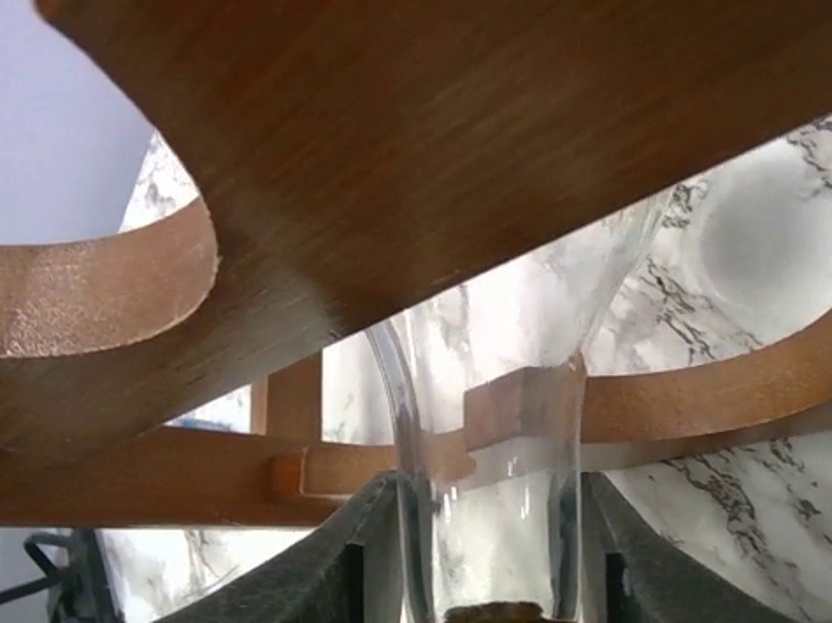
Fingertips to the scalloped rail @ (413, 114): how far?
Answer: roughly 10.7cm
